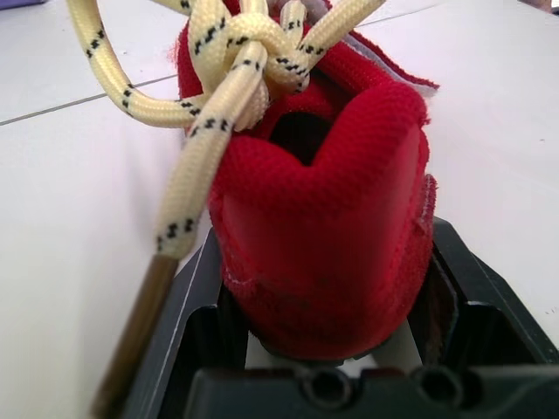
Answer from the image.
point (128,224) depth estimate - 11.5 cm.
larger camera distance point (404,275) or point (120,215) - Point (120,215).
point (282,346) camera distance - 6.8 cm.
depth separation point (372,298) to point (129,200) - 6.3 cm.
